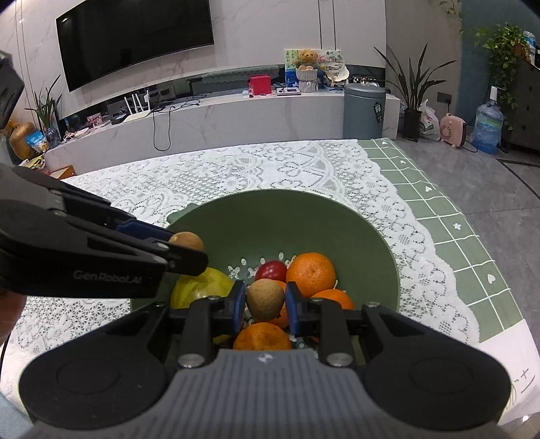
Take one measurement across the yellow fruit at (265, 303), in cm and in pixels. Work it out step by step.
True size ≈ 2.5 cm
Edge pixels: (265, 278), (265, 321)
Apparent size = 321 − 278 = 43 px
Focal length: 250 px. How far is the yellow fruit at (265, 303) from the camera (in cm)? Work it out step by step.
Depth = focal length × true size ÷ apparent size = 250 × 2.5 ÷ 43 = 14.5 cm
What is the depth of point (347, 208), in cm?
21.4
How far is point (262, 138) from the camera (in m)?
1.530
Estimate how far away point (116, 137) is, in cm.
145.1
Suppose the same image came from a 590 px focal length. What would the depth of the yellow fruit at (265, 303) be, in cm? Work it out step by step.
Depth = focal length × true size ÷ apparent size = 590 × 2.5 ÷ 43 = 34.3 cm
